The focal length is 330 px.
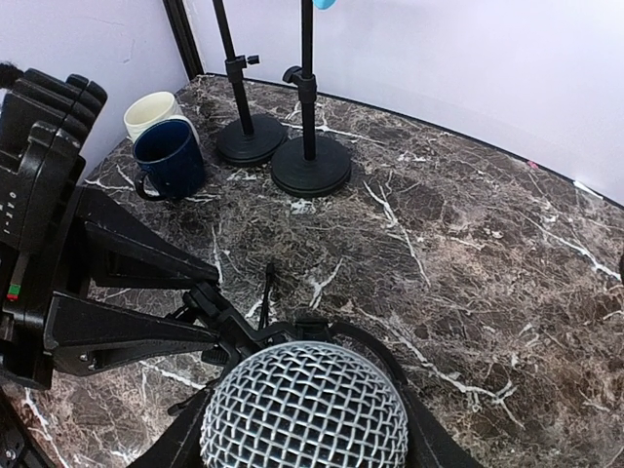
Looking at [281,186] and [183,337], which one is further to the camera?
[281,186]

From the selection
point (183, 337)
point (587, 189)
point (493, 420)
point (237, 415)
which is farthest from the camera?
point (587, 189)

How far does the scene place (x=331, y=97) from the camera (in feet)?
1.926

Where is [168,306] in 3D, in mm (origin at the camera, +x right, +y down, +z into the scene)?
(-160, 85, 370)

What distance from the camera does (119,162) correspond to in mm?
528

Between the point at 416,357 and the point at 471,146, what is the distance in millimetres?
346

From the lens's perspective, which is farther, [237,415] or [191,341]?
[191,341]

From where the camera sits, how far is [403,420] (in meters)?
0.074

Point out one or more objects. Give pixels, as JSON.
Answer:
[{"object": "blue mug", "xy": [171, 155]}, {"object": "white mug", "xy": [153, 109]}]

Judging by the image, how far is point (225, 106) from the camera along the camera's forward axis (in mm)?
582

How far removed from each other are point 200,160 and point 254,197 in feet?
0.321

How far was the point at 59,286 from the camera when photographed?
11.3cm

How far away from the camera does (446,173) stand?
0.447 meters

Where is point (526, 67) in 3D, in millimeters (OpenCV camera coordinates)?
(318, -239, 362)

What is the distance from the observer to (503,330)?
0.317 metres

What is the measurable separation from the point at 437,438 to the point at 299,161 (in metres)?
0.418

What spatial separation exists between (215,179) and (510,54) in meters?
0.470

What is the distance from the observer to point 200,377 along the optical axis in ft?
1.051
